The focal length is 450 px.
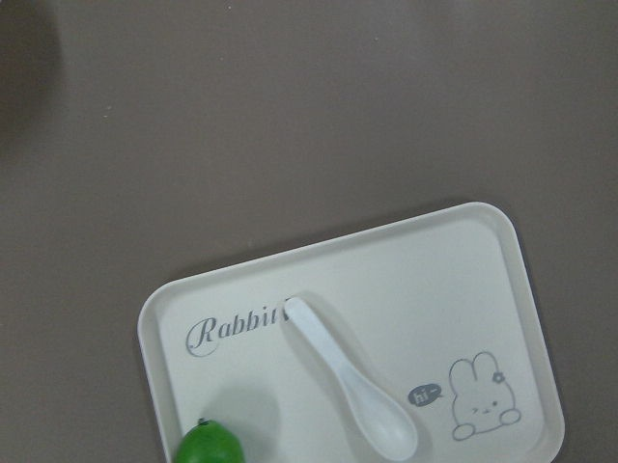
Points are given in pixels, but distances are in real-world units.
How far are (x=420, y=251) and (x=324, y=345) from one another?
4.34 inches

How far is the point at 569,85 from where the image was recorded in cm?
39.3

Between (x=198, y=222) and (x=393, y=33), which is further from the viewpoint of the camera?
(x=393, y=33)

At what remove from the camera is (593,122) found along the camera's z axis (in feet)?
1.288

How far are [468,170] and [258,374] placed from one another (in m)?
0.241

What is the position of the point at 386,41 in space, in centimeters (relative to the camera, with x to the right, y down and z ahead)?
(6.5, -16.2, 37.9)

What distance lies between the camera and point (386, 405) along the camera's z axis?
1.150ft

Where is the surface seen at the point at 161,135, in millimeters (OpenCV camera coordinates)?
(-117, -79, 357)

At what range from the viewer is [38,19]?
353 mm

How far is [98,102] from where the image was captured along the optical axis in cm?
35.4

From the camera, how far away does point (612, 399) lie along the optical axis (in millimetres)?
380

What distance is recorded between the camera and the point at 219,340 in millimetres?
351

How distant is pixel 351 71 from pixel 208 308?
22.6 centimetres

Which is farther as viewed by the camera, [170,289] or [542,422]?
[542,422]

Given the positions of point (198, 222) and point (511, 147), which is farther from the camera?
point (511, 147)

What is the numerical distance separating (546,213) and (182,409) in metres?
0.339

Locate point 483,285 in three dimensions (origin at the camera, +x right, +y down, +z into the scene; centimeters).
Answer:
(14.4, 4.2, 37.3)

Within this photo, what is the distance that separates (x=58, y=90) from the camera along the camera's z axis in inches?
13.84

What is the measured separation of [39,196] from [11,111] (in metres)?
0.070

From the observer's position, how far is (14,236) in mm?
343

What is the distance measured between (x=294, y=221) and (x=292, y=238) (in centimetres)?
1.4
